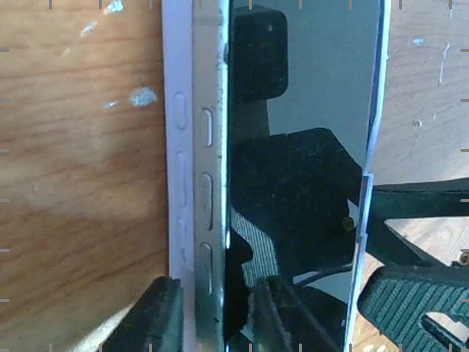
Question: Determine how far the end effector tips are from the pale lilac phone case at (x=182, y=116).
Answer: 0.041 meters

